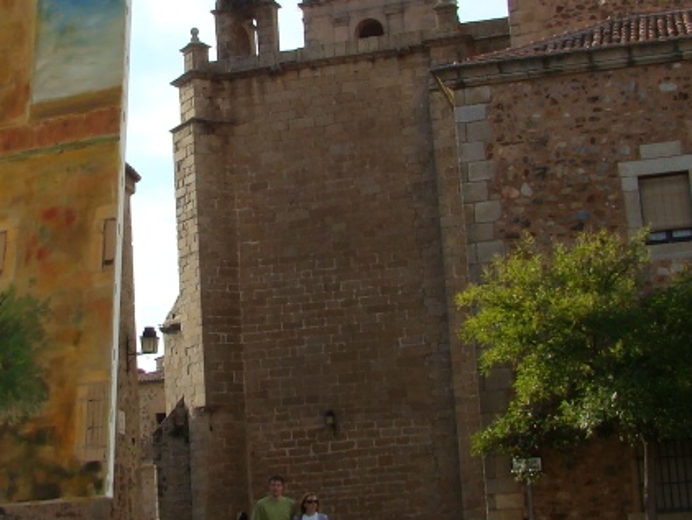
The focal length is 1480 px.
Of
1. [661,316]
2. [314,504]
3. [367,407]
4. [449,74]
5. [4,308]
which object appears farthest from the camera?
[367,407]

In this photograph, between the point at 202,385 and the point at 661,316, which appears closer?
the point at 661,316

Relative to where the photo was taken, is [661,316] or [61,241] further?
[661,316]

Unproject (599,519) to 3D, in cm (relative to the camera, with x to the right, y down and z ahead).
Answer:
(296, 304, 1792)

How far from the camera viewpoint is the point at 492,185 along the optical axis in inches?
748

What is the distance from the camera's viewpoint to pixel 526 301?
651 inches

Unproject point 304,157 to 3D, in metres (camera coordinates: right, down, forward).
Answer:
(-0.83, -2.08, 29.98)

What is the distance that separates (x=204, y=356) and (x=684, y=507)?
12753 millimetres

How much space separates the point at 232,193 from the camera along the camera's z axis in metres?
30.0

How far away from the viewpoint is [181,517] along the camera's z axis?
3011cm

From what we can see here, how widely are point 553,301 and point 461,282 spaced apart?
37.5 ft

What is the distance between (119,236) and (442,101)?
24.7 m

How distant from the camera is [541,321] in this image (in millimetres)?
16340

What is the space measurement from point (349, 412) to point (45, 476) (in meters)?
23.9

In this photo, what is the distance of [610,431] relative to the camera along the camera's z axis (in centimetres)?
1712

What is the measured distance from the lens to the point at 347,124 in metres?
30.0

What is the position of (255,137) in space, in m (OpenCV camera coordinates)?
(-1.85, -2.51, 30.26)

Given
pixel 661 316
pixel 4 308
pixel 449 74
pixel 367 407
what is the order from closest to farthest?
1. pixel 4 308
2. pixel 661 316
3. pixel 449 74
4. pixel 367 407

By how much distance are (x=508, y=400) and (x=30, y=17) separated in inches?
528

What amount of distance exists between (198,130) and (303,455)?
6.82m

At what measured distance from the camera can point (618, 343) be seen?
52.4 feet

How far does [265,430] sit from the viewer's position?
28.8 metres

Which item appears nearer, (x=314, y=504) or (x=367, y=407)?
(x=314, y=504)
